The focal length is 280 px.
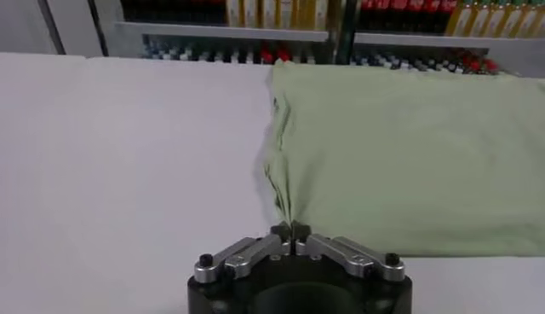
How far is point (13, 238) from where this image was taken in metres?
0.250

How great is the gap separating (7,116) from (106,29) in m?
0.907

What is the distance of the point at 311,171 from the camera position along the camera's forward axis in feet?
1.074

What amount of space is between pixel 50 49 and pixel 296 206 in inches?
86.95

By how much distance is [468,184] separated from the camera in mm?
322

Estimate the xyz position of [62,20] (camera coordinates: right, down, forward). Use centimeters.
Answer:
(-128.6, -84.0, 168.4)

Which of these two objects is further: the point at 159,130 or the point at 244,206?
the point at 159,130

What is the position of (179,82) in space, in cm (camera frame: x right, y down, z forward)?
(-16.9, -13.6, 49.7)

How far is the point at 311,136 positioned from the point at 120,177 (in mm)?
237

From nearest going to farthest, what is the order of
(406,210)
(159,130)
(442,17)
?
(406,210) < (159,130) < (442,17)

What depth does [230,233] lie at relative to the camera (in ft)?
0.856

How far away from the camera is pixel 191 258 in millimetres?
241

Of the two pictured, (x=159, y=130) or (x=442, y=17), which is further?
(x=442, y=17)

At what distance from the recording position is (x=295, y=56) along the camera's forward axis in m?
1.370

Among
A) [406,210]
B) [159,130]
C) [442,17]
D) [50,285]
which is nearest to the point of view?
[50,285]

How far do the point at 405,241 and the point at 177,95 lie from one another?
390 mm

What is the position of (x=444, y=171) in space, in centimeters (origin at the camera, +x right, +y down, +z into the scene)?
(20.7, 1.6, 33.7)

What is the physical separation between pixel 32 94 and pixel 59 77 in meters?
0.065

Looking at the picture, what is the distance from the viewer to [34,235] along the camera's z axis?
0.828 feet

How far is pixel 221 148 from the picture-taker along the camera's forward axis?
356 millimetres

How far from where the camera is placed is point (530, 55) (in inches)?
51.36

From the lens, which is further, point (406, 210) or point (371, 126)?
point (371, 126)

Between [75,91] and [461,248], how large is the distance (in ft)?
1.905
